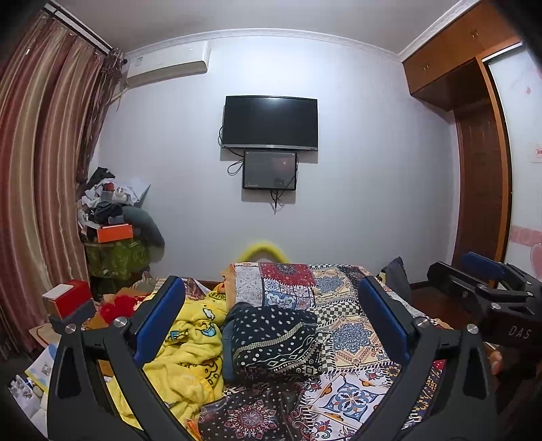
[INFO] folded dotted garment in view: Yes
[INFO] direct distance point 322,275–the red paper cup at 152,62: Not in this picture
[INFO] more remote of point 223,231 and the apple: No apple visible
